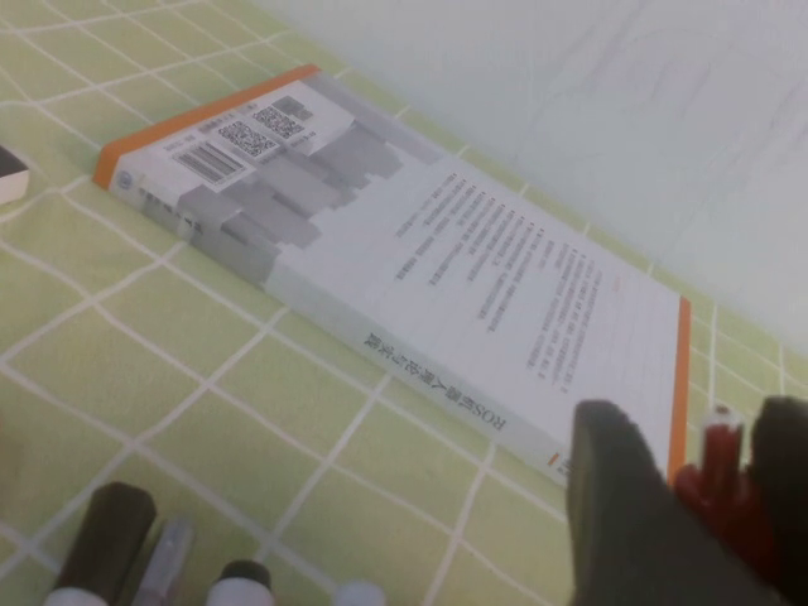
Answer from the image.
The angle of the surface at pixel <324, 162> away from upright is 90°.
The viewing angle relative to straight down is 57°.
